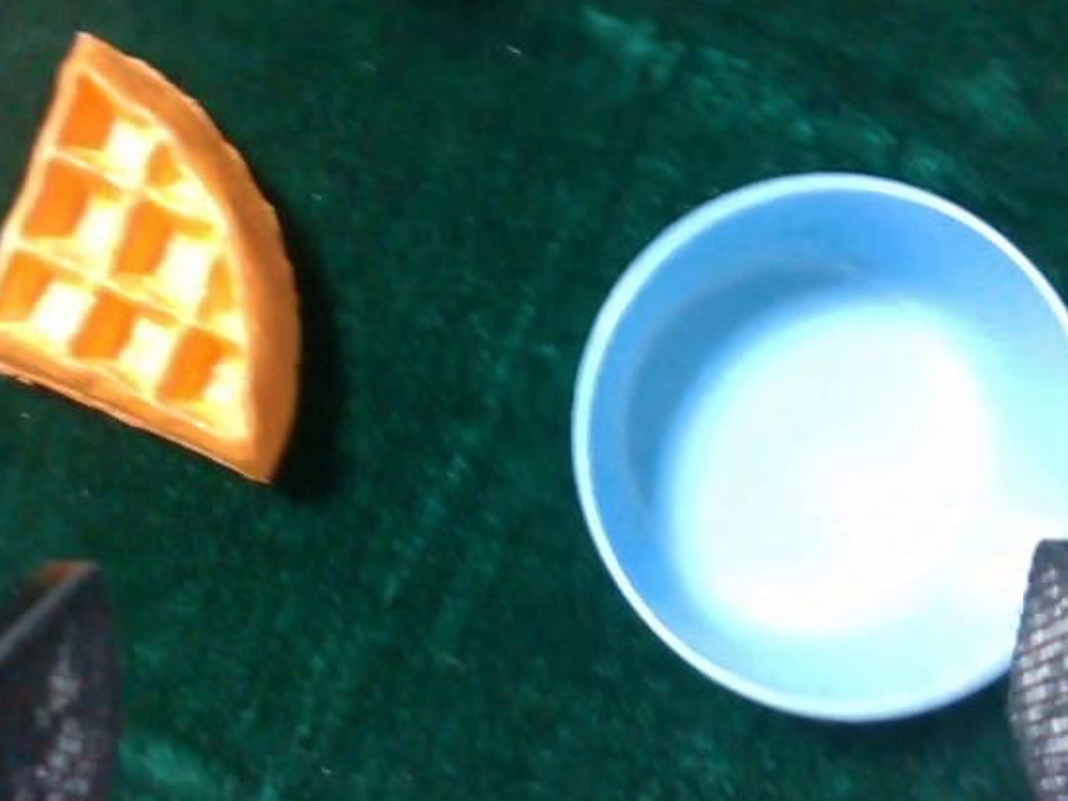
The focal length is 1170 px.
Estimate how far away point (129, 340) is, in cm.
28.1
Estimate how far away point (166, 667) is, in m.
0.310
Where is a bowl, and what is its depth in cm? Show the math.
Location: (589, 431)
Opposite edges: (686, 661), (984, 223)
Span in the image = √((984 − 686)² + (661 − 223)²) = 530 px
Physical span ≈ 11.4 cm
Depth = focal length × physical span ÷ span in the image = 1170 × 11.4 ÷ 530 = 25.2 cm
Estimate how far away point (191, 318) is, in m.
0.276
